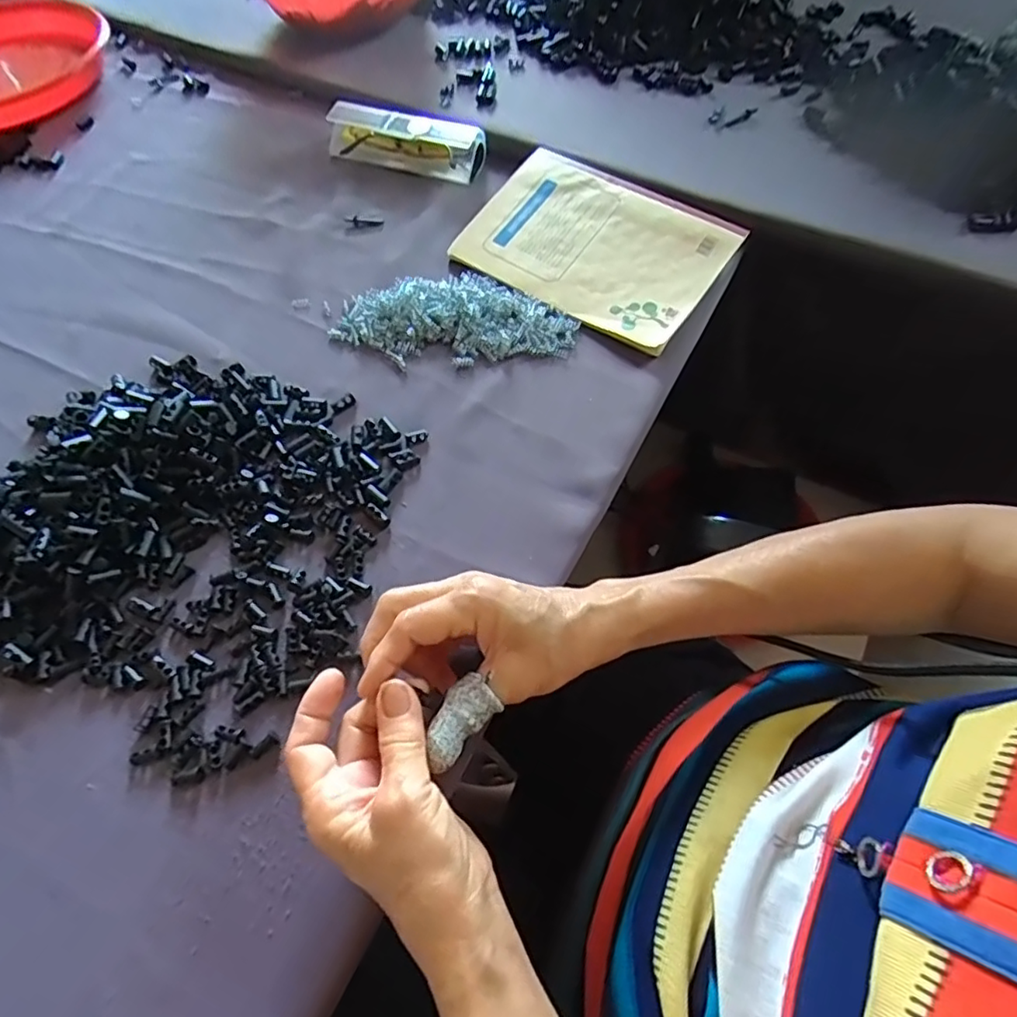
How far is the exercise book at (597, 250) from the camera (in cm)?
49.7
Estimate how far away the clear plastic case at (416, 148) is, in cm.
57.1
